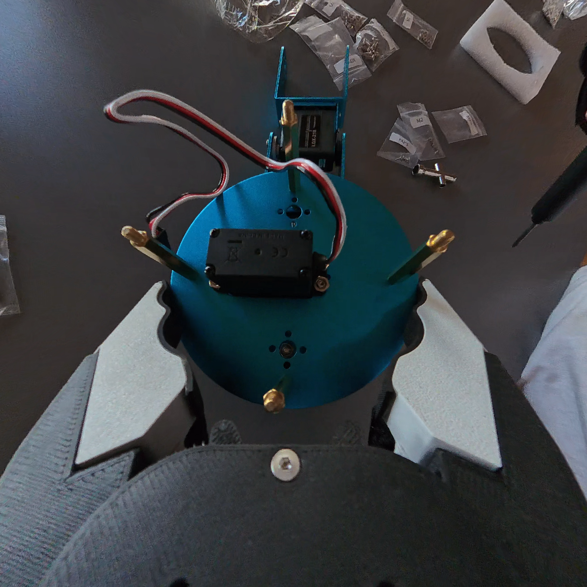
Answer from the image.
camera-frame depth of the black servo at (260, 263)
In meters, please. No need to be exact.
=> About 0.10 m
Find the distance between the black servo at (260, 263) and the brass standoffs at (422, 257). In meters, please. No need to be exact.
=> About 0.06 m
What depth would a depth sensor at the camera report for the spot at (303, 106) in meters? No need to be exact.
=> About 0.18 m
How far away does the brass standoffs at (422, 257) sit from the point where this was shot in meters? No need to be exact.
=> About 0.09 m
